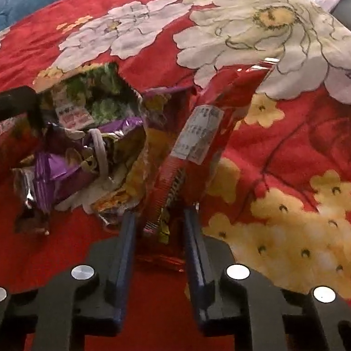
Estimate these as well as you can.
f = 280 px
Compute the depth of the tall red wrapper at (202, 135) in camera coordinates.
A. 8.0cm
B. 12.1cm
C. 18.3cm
B.
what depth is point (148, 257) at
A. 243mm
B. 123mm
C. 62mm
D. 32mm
B.
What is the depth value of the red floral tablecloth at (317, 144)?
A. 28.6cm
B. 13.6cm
B.
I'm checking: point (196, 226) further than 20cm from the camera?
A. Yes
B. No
B.
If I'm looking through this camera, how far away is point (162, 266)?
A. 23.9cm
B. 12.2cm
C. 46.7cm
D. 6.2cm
B.
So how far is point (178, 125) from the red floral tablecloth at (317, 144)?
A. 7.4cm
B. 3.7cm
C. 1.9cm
A.
